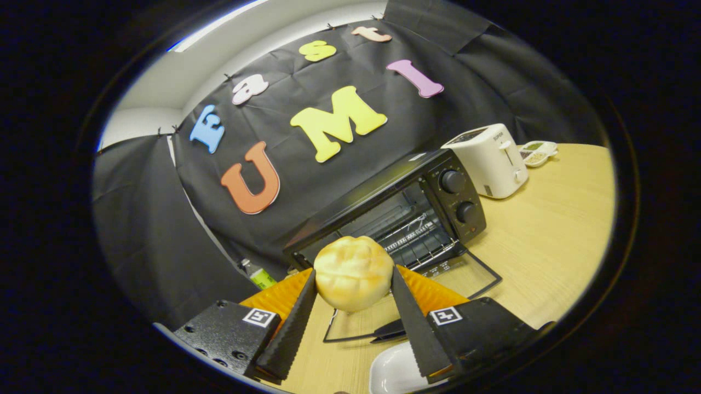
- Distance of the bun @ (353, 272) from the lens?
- 122 mm
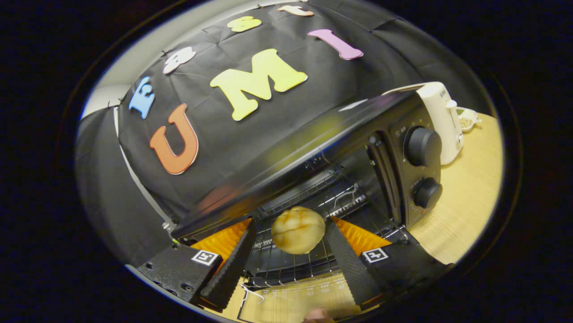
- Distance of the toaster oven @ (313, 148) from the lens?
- 82 mm
